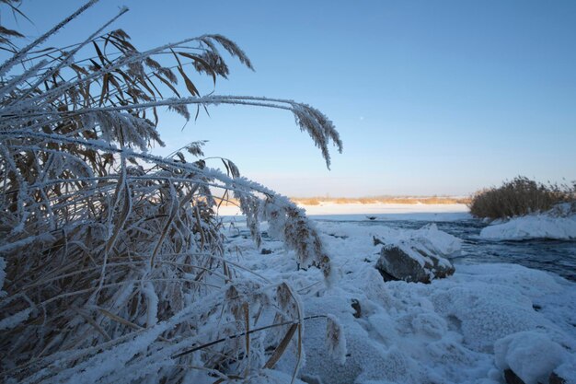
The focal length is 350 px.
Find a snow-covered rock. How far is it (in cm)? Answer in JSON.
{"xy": [412, 263], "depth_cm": 384.3}
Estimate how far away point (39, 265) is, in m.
2.321
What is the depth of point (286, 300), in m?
2.148
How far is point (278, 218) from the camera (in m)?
2.050
